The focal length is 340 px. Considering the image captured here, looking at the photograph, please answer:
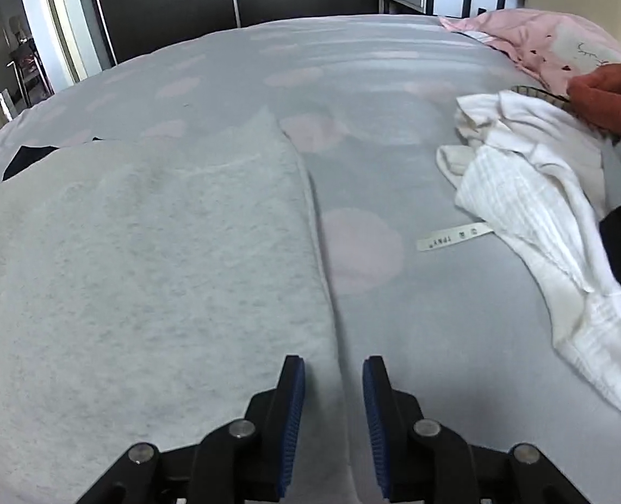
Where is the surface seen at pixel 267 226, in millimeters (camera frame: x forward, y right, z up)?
(185, -24, 14)

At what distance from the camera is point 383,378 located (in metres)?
0.100

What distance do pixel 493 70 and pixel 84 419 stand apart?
0.621 m

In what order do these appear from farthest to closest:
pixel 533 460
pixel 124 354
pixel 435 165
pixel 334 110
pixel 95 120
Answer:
pixel 95 120 > pixel 334 110 > pixel 435 165 > pixel 124 354 > pixel 533 460

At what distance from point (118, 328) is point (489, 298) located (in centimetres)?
20.5

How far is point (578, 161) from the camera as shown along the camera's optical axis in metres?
0.191

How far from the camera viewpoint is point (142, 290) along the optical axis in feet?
0.511

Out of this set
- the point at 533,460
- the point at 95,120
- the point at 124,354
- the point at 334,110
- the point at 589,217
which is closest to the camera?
the point at 533,460

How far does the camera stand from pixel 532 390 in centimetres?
14.0

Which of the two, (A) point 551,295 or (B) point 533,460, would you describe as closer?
(B) point 533,460

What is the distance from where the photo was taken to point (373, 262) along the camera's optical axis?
20.4 centimetres

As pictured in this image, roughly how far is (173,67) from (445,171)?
1.801ft

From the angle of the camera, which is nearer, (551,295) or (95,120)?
(551,295)

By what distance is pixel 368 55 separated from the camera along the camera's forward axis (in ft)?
1.485

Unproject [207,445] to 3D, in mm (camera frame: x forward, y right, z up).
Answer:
(67, -25, -45)

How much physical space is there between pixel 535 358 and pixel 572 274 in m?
0.068

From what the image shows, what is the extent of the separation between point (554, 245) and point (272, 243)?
0.580 feet

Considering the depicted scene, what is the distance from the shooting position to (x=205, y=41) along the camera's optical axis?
0.649 m

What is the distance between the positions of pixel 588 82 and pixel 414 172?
0.205 meters

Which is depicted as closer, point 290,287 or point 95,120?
point 290,287

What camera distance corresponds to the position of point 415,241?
0.211m

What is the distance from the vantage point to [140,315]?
0.477 ft

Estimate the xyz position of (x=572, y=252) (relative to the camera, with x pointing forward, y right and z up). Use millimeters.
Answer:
(165, 166, 3)
